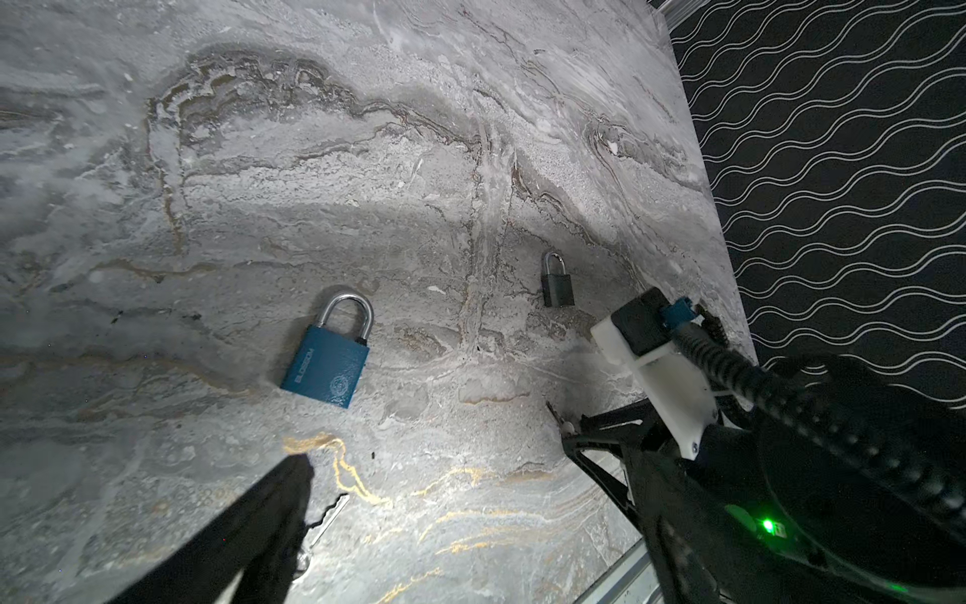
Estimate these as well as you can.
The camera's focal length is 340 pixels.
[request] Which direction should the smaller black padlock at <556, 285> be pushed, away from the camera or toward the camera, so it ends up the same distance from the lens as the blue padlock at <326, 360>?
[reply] toward the camera
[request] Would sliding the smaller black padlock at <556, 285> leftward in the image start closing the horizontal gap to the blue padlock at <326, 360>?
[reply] yes
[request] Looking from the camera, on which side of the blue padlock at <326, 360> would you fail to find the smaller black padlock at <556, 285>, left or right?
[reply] left
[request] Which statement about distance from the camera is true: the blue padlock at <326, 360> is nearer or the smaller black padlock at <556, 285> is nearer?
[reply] the blue padlock is nearer
